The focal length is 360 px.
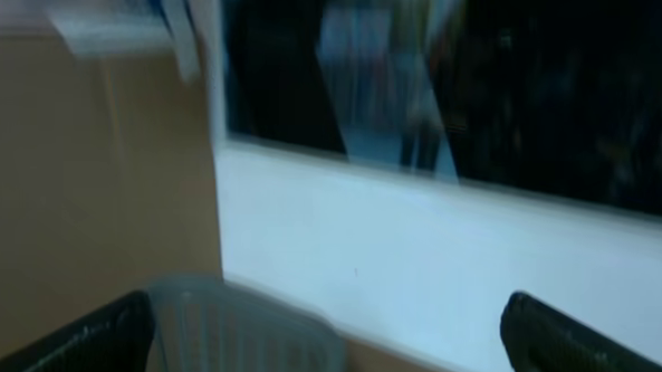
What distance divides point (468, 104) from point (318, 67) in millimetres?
273

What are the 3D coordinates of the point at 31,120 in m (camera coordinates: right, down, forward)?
(-0.384, -0.084, 0.453)

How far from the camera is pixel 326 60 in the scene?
66.0cm

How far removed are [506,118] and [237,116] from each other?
52.7 cm

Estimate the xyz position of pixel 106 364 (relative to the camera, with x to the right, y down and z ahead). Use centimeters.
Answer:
(-5.1, 4.0, 8.0)

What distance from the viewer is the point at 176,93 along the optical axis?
25.97 inches

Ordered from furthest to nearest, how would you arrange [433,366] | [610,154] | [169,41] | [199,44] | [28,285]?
[433,366] → [199,44] → [169,41] → [610,154] → [28,285]

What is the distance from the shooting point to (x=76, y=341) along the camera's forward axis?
70 millimetres

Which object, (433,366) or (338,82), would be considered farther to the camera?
(433,366)

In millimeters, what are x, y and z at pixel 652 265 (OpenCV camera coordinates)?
(465, 115, 528)

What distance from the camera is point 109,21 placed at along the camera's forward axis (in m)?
0.520

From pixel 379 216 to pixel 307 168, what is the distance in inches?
6.68

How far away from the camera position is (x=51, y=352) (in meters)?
0.064

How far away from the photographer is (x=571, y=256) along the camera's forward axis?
0.568 metres

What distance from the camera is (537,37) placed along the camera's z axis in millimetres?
511

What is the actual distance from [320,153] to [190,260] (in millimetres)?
370

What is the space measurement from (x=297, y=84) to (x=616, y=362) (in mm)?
689

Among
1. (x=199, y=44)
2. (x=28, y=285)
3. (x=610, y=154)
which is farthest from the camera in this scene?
(x=199, y=44)

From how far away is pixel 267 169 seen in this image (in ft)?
2.512

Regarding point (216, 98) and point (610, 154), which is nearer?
point (610, 154)

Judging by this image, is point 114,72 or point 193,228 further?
point 193,228

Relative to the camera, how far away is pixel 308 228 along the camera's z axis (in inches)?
30.16

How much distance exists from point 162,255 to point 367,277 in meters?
0.411
